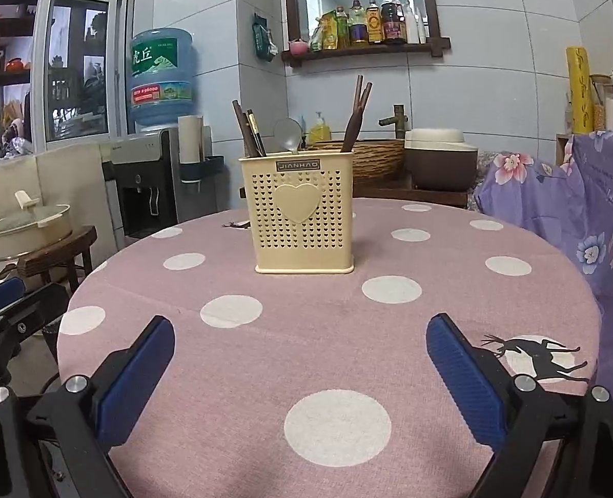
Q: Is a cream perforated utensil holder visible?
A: yes
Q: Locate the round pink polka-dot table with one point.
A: column 402, row 333
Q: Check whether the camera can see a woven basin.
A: yes
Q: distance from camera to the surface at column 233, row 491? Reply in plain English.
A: Roughly 13.9 centimetres.
